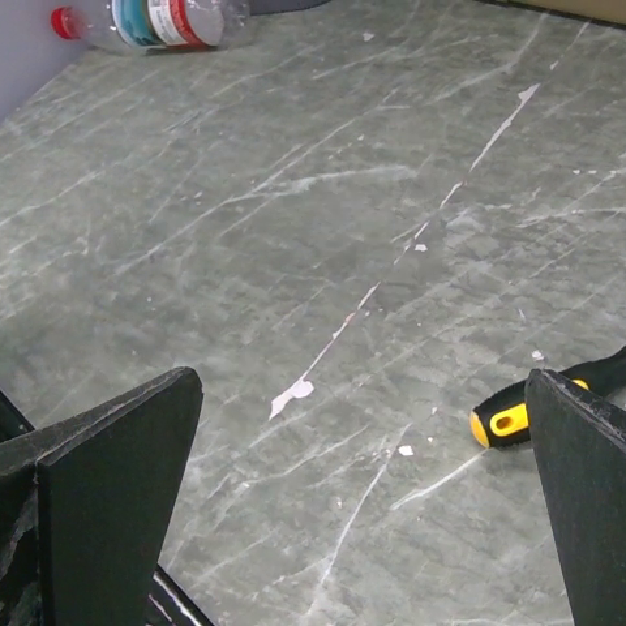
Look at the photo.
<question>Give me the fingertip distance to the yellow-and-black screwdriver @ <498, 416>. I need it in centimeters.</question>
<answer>15.9cm</answer>
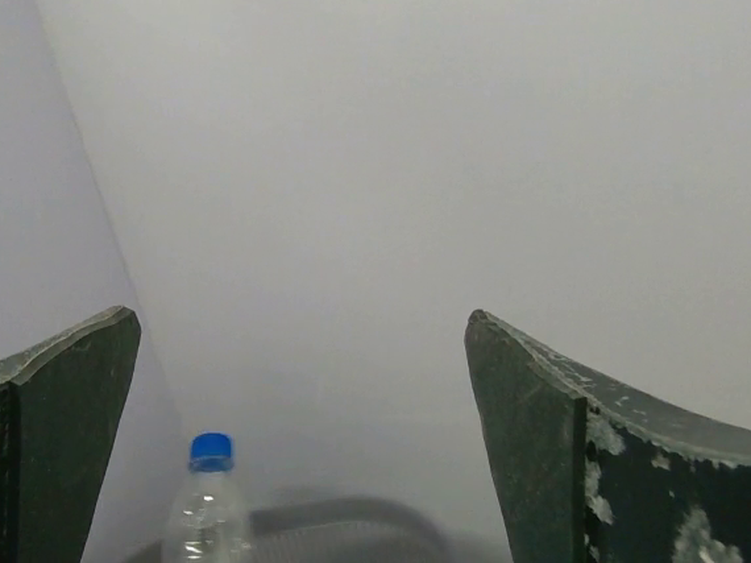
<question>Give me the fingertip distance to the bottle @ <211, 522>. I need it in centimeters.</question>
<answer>27.1cm</answer>
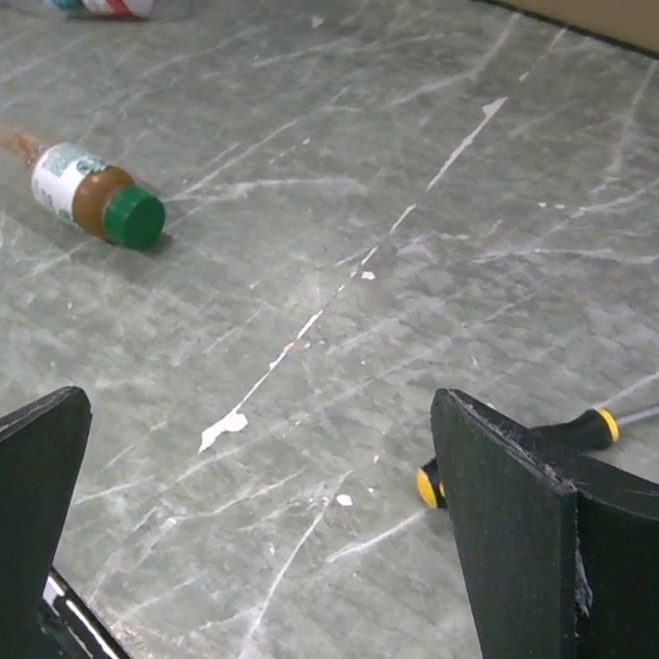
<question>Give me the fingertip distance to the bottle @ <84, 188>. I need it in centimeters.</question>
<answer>30.0cm</answer>
